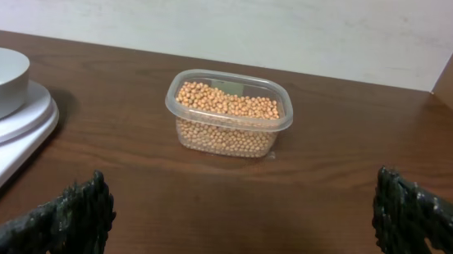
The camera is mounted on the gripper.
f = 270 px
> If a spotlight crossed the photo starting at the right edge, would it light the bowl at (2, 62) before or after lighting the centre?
after
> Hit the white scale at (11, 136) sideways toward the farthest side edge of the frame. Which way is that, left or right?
right
